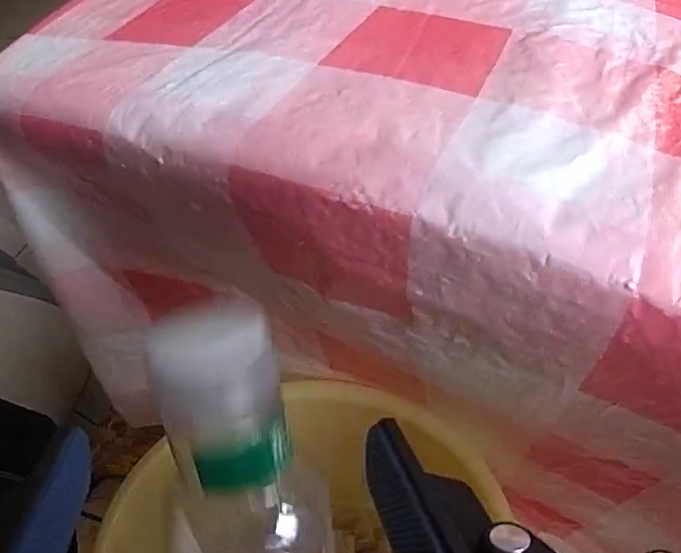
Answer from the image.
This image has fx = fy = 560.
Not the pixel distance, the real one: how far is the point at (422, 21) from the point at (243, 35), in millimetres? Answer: approximately 69 mm
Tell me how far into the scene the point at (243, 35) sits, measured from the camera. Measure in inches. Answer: approximately 7.8 in
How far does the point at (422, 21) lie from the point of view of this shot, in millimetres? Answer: approximately 194 mm
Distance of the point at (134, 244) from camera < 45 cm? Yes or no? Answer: yes
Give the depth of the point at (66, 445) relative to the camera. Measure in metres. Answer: approximately 0.095 m
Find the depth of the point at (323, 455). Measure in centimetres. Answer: approximately 35.2 cm
